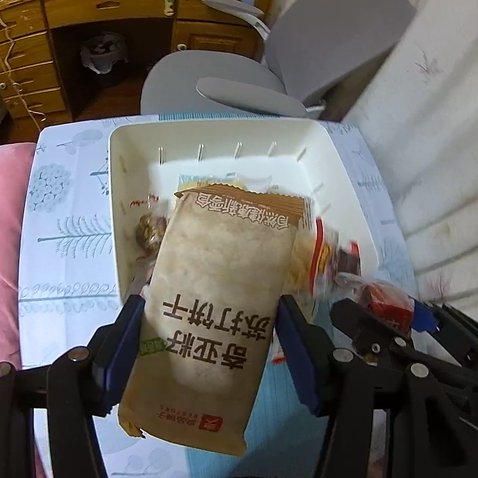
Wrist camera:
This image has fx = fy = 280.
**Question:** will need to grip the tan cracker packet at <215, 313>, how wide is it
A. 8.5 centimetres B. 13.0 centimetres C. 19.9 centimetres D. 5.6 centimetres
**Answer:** D. 5.6 centimetres

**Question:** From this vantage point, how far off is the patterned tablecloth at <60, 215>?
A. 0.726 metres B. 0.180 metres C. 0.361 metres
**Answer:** C. 0.361 metres

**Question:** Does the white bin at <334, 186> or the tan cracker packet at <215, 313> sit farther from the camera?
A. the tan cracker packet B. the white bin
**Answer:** B. the white bin

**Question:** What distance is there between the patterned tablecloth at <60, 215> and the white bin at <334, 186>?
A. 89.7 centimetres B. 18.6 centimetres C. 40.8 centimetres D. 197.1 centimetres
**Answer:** C. 40.8 centimetres

